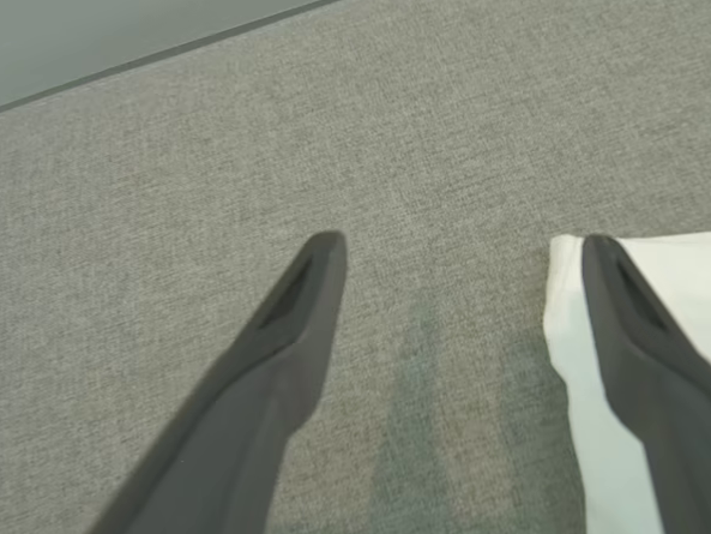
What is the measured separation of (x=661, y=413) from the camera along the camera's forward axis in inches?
2.77

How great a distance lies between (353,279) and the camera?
7.27 inches

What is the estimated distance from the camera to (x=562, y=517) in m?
0.153

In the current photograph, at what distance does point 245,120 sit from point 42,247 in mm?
82

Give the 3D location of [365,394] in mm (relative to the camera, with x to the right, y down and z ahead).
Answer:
(3, 36, 174)

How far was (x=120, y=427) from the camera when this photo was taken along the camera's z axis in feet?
0.620

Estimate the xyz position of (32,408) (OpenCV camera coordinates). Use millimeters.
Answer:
(-98, 43, 198)

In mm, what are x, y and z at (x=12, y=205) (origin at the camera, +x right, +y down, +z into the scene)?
(-123, -23, 228)

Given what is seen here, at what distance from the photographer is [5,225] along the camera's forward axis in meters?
0.225

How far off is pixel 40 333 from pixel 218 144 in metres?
0.084

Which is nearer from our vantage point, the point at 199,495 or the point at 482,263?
the point at 199,495

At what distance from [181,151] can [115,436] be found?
0.097 metres

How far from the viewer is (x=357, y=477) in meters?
0.168

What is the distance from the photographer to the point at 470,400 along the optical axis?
0.166m

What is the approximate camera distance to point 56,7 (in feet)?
1.644

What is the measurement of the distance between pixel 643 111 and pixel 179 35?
48.4 centimetres

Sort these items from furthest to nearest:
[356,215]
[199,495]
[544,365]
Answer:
[356,215] → [544,365] → [199,495]

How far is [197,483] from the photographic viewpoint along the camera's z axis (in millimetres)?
69

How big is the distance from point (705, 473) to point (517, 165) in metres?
0.135

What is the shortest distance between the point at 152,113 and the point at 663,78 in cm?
18.8

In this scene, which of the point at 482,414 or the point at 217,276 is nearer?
the point at 482,414

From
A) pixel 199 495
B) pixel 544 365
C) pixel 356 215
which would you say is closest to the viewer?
pixel 199 495
